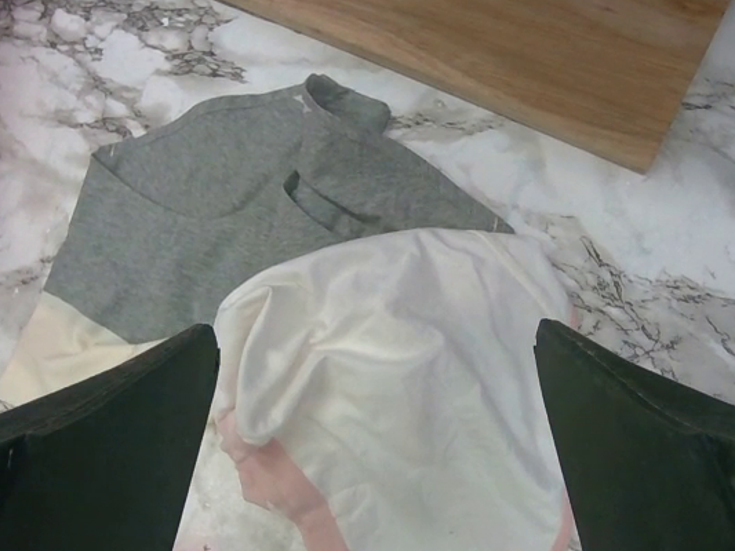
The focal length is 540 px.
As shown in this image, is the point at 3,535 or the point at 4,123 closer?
the point at 3,535

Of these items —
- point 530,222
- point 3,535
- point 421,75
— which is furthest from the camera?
point 421,75

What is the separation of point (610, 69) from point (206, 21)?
293 millimetres

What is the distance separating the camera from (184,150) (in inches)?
15.02

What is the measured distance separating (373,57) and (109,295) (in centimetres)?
23.7

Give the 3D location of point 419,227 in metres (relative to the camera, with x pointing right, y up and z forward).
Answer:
(0.029, 0.027, 0.299)

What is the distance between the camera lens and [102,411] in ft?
0.306

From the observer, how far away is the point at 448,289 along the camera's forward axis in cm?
29.3

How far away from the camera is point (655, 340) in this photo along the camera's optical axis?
0.963 ft

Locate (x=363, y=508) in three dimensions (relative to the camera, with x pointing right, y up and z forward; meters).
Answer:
(-0.002, -0.127, 0.297)

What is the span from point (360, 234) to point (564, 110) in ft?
0.486

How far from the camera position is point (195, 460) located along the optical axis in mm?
135

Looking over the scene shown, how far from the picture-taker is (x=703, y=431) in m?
0.070

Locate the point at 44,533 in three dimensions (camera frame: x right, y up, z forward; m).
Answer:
(-0.045, -0.036, 0.079)

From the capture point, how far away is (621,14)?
334mm

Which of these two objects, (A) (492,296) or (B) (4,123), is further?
(B) (4,123)

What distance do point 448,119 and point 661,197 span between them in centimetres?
14.0

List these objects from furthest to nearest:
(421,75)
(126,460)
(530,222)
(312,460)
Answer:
(421,75), (530,222), (312,460), (126,460)

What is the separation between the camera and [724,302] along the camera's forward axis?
291 mm

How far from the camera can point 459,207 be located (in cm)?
33.0

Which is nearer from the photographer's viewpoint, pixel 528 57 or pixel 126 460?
pixel 126 460

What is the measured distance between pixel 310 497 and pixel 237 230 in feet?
0.558

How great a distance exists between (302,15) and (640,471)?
1.235 ft
